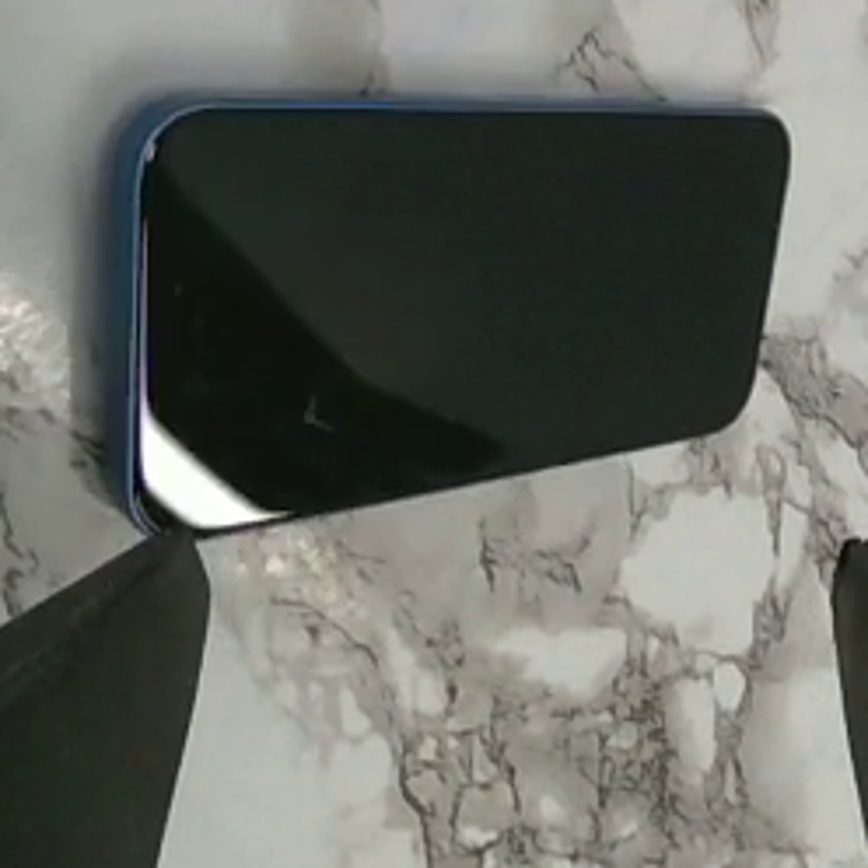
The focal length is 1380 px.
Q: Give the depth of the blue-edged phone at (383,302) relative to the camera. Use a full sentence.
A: Looking through the camera, the blue-edged phone at (383,302) is about 23.3 centimeters away.
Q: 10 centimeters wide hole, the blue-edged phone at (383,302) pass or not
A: yes
